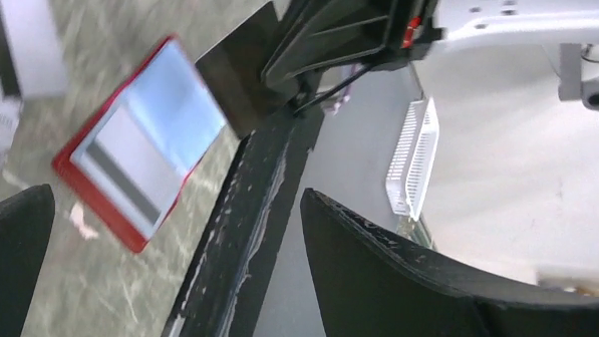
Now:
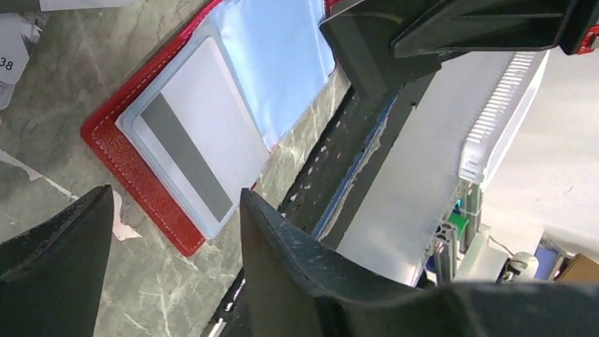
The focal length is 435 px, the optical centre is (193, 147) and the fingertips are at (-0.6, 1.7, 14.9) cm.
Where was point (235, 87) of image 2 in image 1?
[144, 136]
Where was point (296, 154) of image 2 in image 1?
[210, 186]
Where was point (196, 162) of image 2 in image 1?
[129, 184]
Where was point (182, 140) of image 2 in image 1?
[116, 169]
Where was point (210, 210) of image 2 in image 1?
[146, 219]
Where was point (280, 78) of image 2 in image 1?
[177, 129]
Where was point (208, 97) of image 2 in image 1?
[126, 142]
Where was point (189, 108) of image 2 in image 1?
[115, 149]
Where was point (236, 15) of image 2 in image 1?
[136, 93]
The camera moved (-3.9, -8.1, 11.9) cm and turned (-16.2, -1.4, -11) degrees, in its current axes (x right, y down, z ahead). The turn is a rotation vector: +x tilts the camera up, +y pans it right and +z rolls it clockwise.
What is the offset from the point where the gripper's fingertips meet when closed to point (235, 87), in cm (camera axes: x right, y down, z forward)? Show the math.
In image 1: (144, 136)
Lens distortion: small
Without the rotation = (144, 136) rotated by (16.2, 1.4, 11) degrees = (168, 1)
Shift in y = 1 - 87 = -86 px
Pixels from centre = 1 - 147 = -146 px
Depth = (focal length * move down - pixels from centre * move ahead) / shift = (435 * (-8.1) - (-146) * 11.9) / (-86) = (-3523.5 - (-1737.4)) / (-86) = -1786.1 / (-86) = 20.8 cm
Right of the camera = (x - centre x) * depth / focal length = (235 - 193) * 20.8 / 435 = 2.0 cm
Down from the camera = (y - centre y) * depth / focal length = (87 - 147) * 20.8 / 435 = -2.9 cm
Offset = (right, down, depth) - fingertips = (2.0, -2.9, 20.8) - (-0.6, 1.7, 14.9) = (2.6, -4.6, 5.9) cm
Would closing now pinch that exact spot? no
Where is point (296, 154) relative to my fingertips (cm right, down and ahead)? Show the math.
In image 1: (210, 186)
Lens distortion: small
Without the rotation = (210, 186) rotated by (16.2, 1.4, 11) degrees = (225, 66)
Shift in y = 66 - 154 = -88 px
Pixels from centre = 66 - 147 = -81 px
Depth = (focal length * move down - pixels from centre * move ahead) / shift = (435 * (-8.1) - (-81) * 11.9) / (-88) = (-3523.5 - (-963.9)) / (-88) = -2559.6 / (-88) = 29.1 cm
Right of the camera = (x - centre x) * depth / focal length = (296 - 193) * 29.1 / 435 = 6.9 cm
Down from the camera = (y - centre y) * depth / focal length = (154 - 147) * 29.1 / 435 = 0.5 cm
Offset = (right, down, depth) - fingertips = (6.9, 0.5, 29.1) - (-0.6, 1.7, 14.9) = (7.5, -1.2, 14.2) cm
Would closing now pinch that exact spot? no
